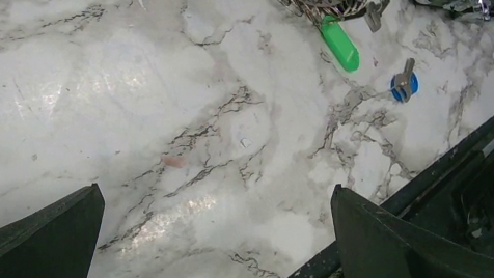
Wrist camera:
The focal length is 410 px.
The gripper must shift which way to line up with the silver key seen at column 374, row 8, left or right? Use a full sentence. Relative to my fingers, the silver key seen at column 374, row 8 is on my right.
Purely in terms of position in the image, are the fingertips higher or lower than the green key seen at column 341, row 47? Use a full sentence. In the image, the fingertips appear lower than the green key seen at column 341, row 47.
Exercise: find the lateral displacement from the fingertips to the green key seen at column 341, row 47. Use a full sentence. For the fingers to line up with the green key seen at column 341, row 47, the hand should shift 8.9 cm to the right.
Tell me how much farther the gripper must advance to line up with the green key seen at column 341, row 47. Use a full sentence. Moving straight along its axis, the tool tip reaches the level of the green key seen at column 341, row 47 after 17.3 cm.
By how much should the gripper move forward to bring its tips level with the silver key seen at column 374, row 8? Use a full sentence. In the pointing direction, the distance still to close between the jaws and the silver key seen at column 374, row 8 is 23.9 cm.
